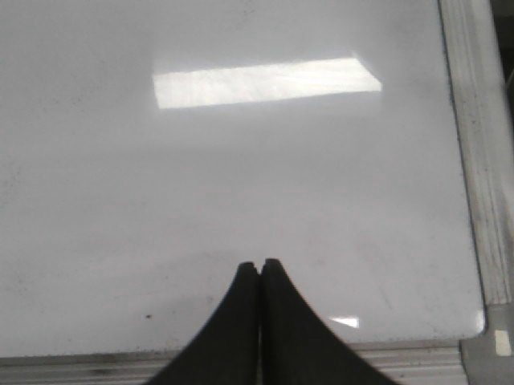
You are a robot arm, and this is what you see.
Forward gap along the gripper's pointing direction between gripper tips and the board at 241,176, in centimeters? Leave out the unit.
5.5
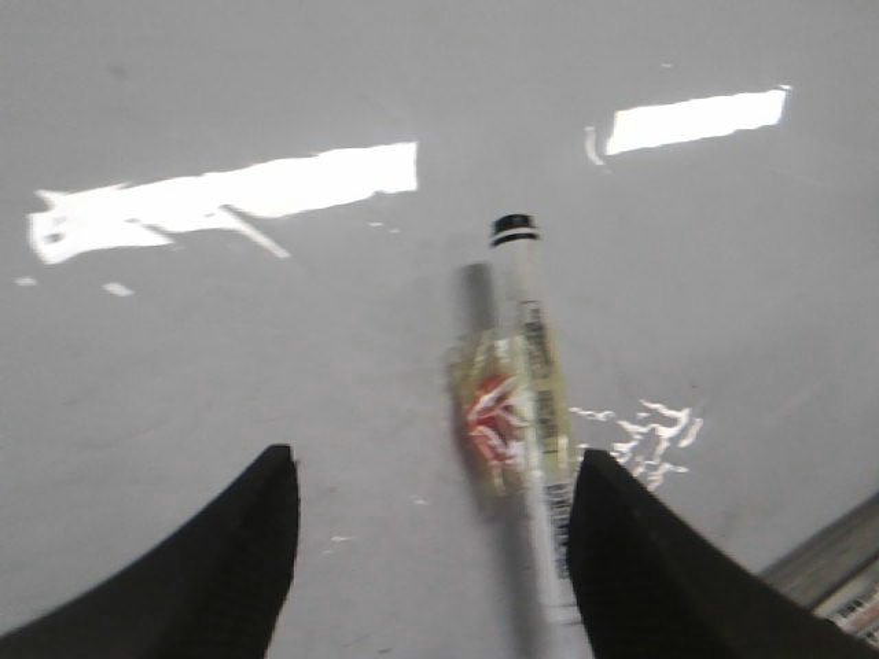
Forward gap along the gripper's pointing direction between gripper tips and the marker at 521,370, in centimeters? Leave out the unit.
7.2
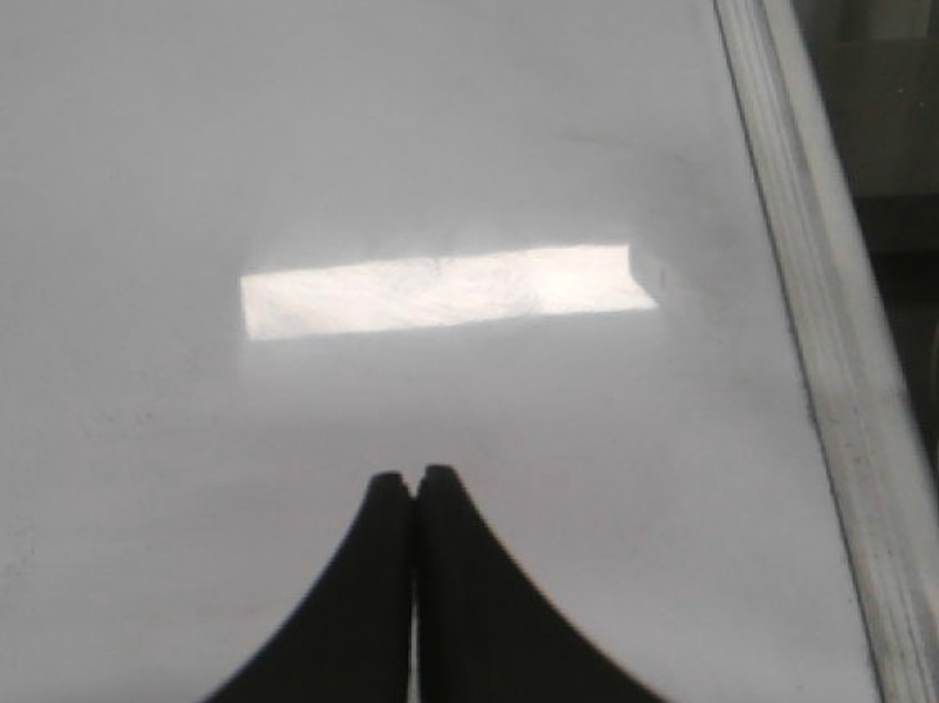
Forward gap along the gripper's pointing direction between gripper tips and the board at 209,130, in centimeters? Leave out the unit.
13.5
